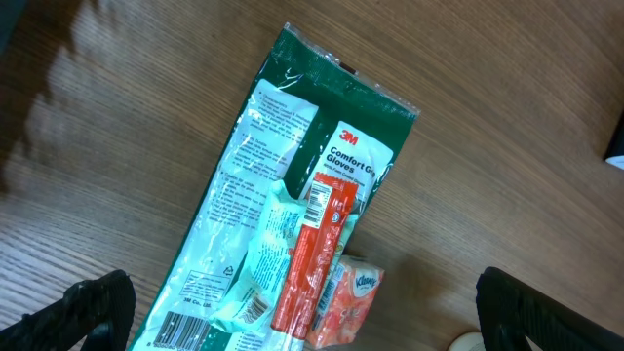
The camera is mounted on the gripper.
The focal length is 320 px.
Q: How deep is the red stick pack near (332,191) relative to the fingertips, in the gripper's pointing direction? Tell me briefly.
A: Estimated 131 mm.
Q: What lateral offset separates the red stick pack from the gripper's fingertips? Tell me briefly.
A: It comes to 15 mm right.
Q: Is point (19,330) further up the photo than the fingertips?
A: No.
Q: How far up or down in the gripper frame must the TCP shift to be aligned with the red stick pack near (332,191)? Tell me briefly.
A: Move the gripper 39 mm down.
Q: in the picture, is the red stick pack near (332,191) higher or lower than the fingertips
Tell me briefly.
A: In the picture, the red stick pack near (332,191) appears higher than the fingertips.
